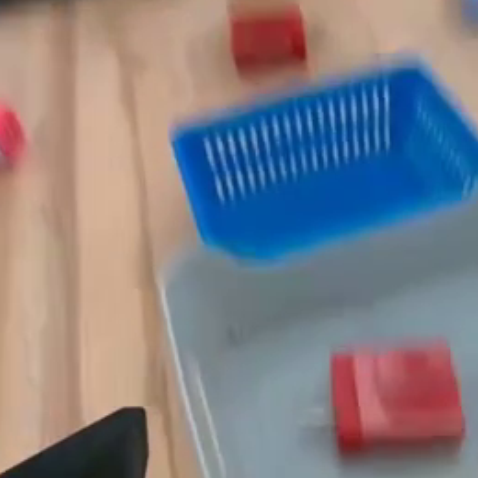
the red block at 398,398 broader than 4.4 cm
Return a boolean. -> true
